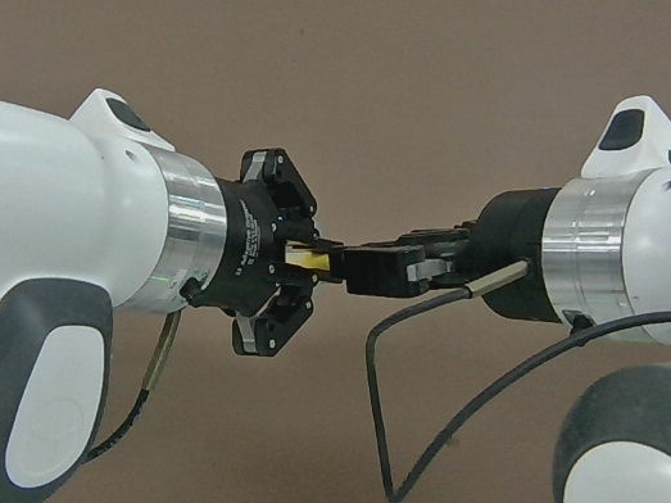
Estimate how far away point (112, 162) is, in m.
0.406
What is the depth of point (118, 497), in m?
0.837
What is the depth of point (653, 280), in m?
0.404
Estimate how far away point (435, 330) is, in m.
0.863
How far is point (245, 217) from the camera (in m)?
0.487
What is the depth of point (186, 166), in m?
0.456
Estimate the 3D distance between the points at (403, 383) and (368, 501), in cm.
11.6
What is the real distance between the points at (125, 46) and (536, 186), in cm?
44.3
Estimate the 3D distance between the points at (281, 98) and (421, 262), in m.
0.428
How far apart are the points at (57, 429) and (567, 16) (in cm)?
72.7
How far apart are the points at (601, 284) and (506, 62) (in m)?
0.512
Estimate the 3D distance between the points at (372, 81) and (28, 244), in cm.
58.6
